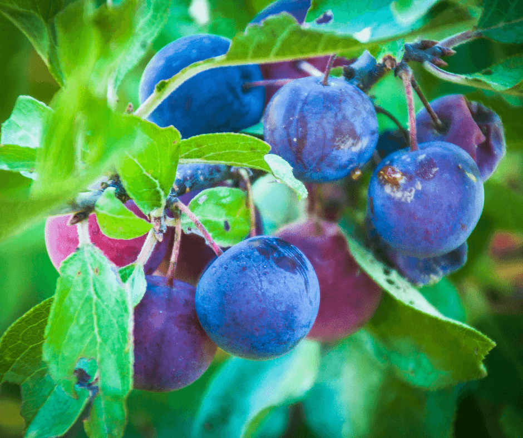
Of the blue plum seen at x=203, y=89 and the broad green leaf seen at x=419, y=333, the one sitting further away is the broad green leaf.
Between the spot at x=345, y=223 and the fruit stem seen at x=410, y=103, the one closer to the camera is the fruit stem seen at x=410, y=103.
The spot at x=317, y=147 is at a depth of 13 centimeters.
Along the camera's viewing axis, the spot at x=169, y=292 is 14 centimeters out.
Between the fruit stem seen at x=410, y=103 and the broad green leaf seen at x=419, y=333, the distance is 6 centimeters.
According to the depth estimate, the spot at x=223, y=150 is 12 centimeters from the camera.
